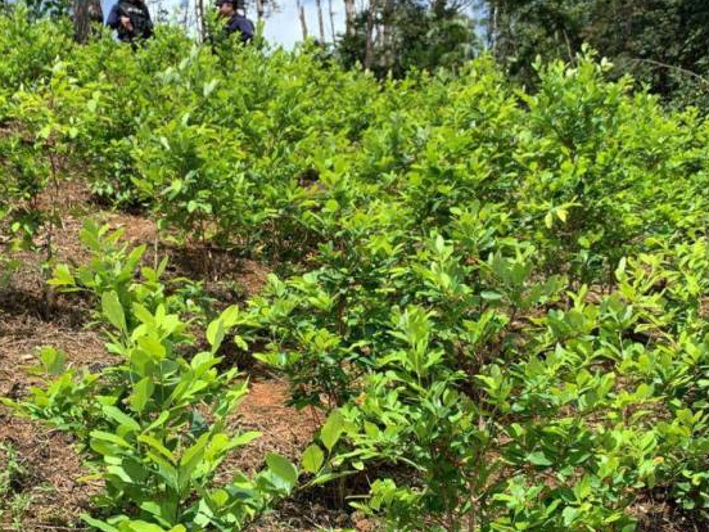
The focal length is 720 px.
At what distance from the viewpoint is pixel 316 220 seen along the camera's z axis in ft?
9.67

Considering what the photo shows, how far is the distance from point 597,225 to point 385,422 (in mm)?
2156

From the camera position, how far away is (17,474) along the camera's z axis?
244 cm

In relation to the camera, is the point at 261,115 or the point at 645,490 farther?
the point at 261,115

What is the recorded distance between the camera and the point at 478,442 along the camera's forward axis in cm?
180

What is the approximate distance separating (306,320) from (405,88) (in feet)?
15.0

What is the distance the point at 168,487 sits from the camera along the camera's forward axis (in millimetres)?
1126

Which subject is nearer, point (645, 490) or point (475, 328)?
point (475, 328)

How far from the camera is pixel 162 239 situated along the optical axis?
4345 millimetres

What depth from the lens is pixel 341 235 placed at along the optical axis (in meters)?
2.79

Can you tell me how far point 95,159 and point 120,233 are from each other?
2542 mm

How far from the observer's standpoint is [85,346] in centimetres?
338

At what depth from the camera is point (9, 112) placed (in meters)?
3.64

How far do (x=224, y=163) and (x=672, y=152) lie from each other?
3113 mm

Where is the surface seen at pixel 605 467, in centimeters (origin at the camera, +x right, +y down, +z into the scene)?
(67, 54, 193)

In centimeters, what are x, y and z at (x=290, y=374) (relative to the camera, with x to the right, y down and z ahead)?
(-23, 40, 259)

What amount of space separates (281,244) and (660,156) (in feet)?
8.55

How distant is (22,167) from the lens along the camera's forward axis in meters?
3.61

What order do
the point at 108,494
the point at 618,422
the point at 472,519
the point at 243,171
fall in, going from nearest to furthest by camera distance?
the point at 108,494 < the point at 472,519 < the point at 618,422 < the point at 243,171

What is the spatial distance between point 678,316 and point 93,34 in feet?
20.4

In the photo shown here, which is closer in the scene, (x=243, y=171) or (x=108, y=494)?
(x=108, y=494)

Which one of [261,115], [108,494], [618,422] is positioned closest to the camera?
[108,494]

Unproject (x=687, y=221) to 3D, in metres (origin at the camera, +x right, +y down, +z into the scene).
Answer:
(1.60, -0.21, 3.55)
